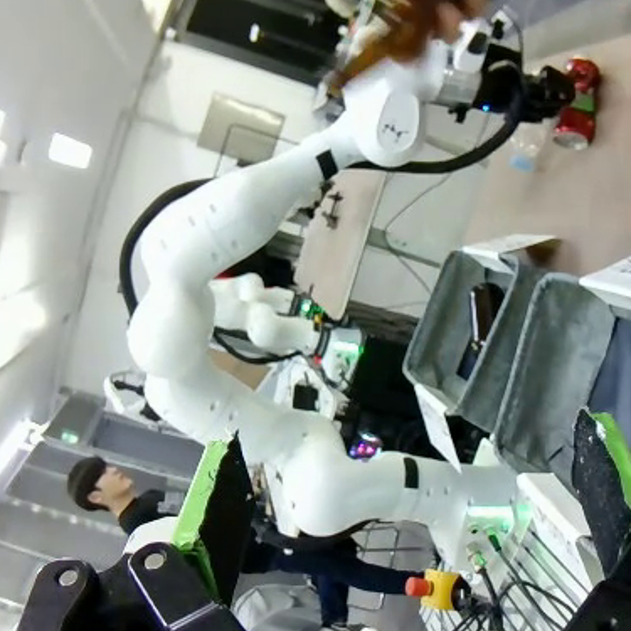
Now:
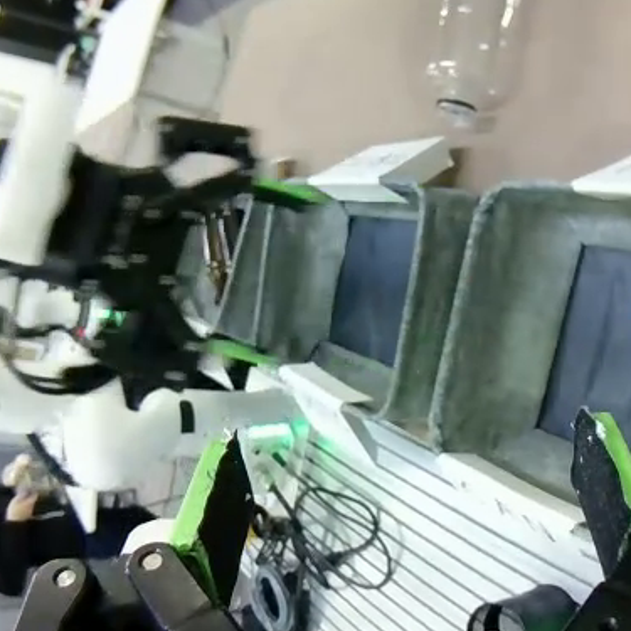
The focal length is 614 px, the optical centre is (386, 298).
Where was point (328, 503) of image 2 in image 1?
[534, 599]
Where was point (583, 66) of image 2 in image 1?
out of view
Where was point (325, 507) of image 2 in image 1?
[530, 601]
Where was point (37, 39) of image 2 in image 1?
[297, 61]
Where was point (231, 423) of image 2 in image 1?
[453, 497]
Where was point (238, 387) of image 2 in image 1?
[466, 461]
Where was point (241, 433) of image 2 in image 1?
[461, 508]
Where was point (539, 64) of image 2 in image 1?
out of view
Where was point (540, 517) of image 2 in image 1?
out of view
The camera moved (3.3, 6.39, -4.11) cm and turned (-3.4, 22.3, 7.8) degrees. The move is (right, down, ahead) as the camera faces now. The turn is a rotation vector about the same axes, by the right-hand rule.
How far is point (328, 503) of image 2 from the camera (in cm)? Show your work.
Match in image 1: (534, 599)
Lens distortion: too large to triangulate
Depth by eye ~ 93.1 cm
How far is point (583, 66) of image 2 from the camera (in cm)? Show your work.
Match in image 1: out of view, so can't triangulate
Depth by eye ~ 51.6 cm
